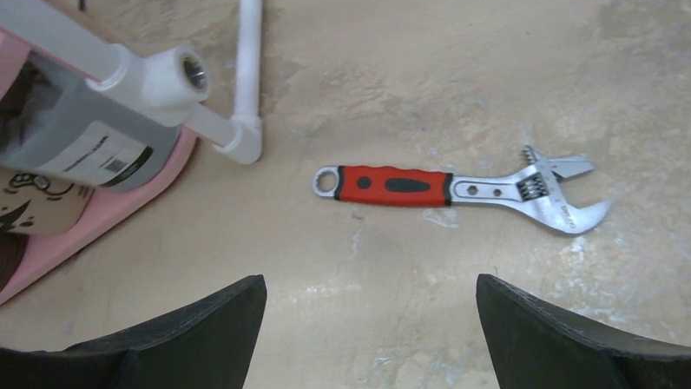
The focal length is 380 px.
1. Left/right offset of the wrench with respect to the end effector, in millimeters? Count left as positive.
-14
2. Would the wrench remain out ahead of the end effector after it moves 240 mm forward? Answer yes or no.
No.
